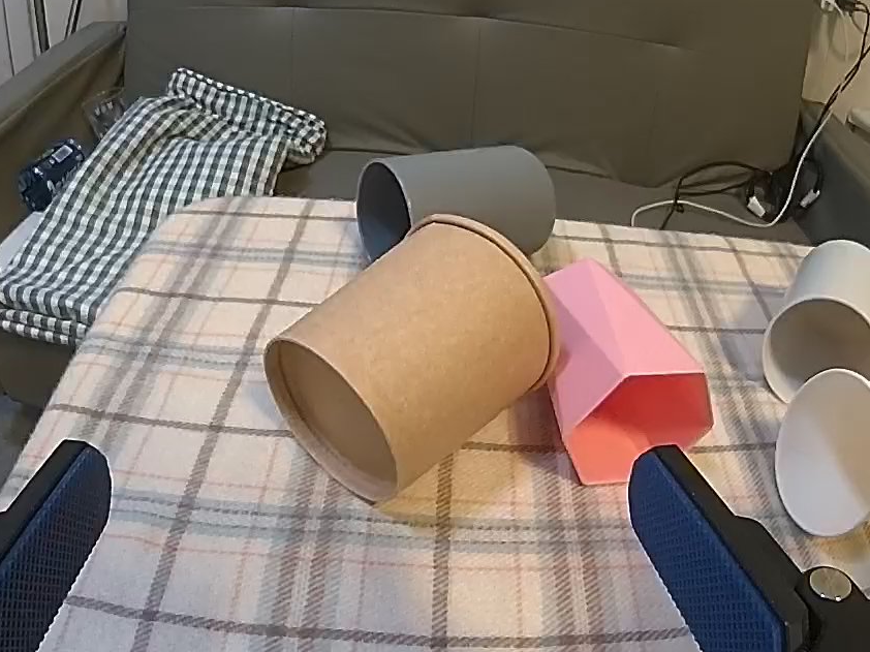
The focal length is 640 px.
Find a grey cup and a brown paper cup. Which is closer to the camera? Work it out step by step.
Grey cup: pixel (502, 188), depth ≈ 34.3 cm
Brown paper cup: pixel (387, 374), depth ≈ 20.4 cm
Comparison: 20.4 < 34.3
Closer to the camera: brown paper cup
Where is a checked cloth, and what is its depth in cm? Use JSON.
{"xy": [197, 141], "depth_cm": 83.3}
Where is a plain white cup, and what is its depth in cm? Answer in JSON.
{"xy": [835, 281], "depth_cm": 26.6}
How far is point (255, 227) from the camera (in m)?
0.407
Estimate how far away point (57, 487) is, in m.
0.086
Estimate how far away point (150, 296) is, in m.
0.340
